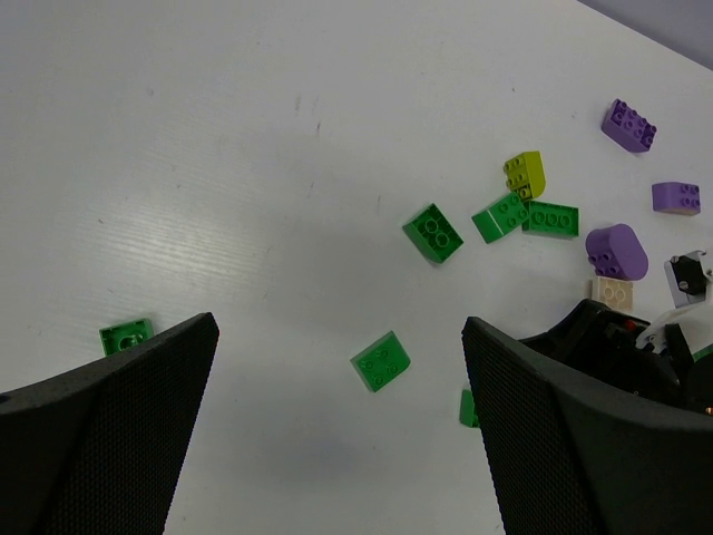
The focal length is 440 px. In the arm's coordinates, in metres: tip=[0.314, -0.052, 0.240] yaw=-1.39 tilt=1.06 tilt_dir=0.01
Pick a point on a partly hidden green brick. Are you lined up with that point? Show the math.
Partly hidden green brick: pixel (123, 337)
Going straight down, the gripper lands at: (269, 330)
Error right in the image ~ -0.108 m
Error up in the image ~ -0.007 m
Image right, in the arm's axes = (cos(yaw), sin(yaw)) = (cos(-1.39), sin(-1.39)) = (0.180, -0.984)
Image up, in the arm's axes = (-sin(yaw), cos(yaw)) = (0.984, 0.180)
Move = error right * image right + error up * image up = -0.108 * (0.180, -0.984) + (-0.007) * (0.984, 0.180) = (-0.026, 0.105) m
Target = tip + move = (0.314, -0.052) + (-0.026, 0.105) = (0.288, 0.053) m
Distance to move = sqrt((-0.026)**2 + 0.105**2) = 0.108 m
Lined up (within 0.02 m)? 0.108 >= 0.02, so no
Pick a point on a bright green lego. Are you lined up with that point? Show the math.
Bright green lego: pixel (429, 229)
Going straight down, the gripper lands at: (269, 330)
Error right in the image ~ 0.140 m
Error up in the image ~ 0.095 m
Image right, in the arm's axes = (cos(yaw), sin(yaw)) = (cos(-1.39), sin(-1.39)) = (0.180, -0.984)
Image up, in the arm's axes = (-sin(yaw), cos(yaw)) = (0.984, 0.180)
Move = error right * image right + error up * image up = 0.140 * (0.180, -0.984) + 0.095 * (0.984, 0.180) = (0.119, -0.121) m
Target = tip + move = (0.314, -0.052) + (0.119, -0.121) = (0.433, -0.173) m
Distance to move = sqrt(0.119**2 + (-0.121)**2) = 0.170 m
Lined up (within 0.02 m)? 0.170 >= 0.02, so no
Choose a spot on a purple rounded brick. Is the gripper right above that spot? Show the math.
Purple rounded brick: pixel (617, 255)
Going straight down, the gripper lands at: (269, 330)
Error right in the image ~ 0.346 m
Error up in the image ~ 0.080 m
Image right, in the arm's axes = (cos(yaw), sin(yaw)) = (cos(-1.39), sin(-1.39)) = (0.180, -0.984)
Image up, in the arm's axes = (-sin(yaw), cos(yaw)) = (0.984, 0.180)
Move = error right * image right + error up * image up = 0.346 * (0.180, -0.984) + 0.080 * (0.984, 0.180) = (0.141, -0.326) m
Target = tip + move = (0.314, -0.052) + (0.141, -0.326) = (0.455, -0.378) m
Distance to move = sqrt(0.141**2 + (-0.326)**2) = 0.355 m
Lined up (within 0.02 m)? 0.355 >= 0.02, so no
